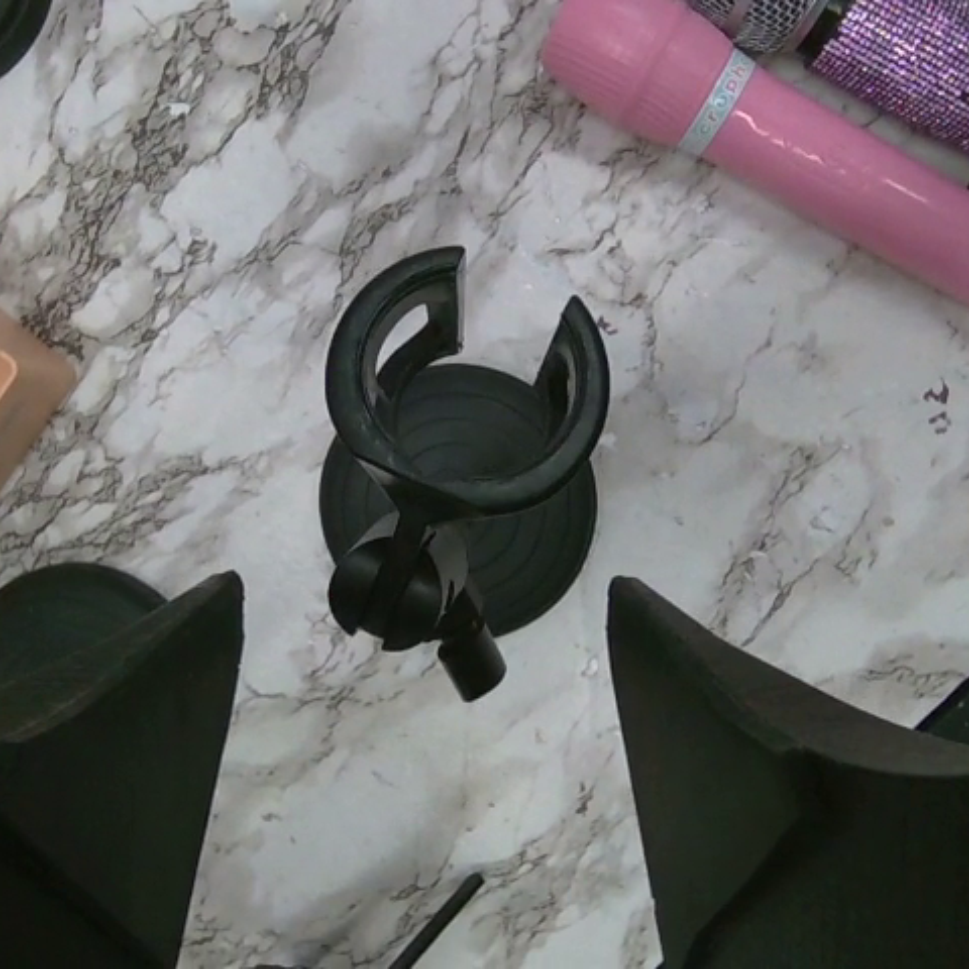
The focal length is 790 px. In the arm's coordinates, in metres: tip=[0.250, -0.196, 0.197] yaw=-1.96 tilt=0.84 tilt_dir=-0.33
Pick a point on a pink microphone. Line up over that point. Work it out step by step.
Pink microphone: pixel (644, 61)
Going straight down, the gripper lands at: (425, 594)
Offset right in the image ≈ 0.062 m
Offset up in the image ≈ 0.164 m
Image right, in the arm's axes = (cos(yaw), sin(yaw)) = (cos(-1.96), sin(-1.96)) = (-0.379, -0.925)
Image up, in the arm's axes = (-sin(yaw), cos(yaw)) = (0.925, -0.379)
Move = offset right × image right + offset up × image up = 0.062 × (-0.379, -0.925) + 0.164 × (0.925, -0.379) = (0.128, -0.120) m
Goal = tip + move = (0.250, -0.196) + (0.128, -0.120) = (0.378, -0.316) m
Distance to move = √(0.128² + (-0.120)²) = 0.175 m
Already lined up (within 0.02 m)? 0.175 ≥ 0.02, so no
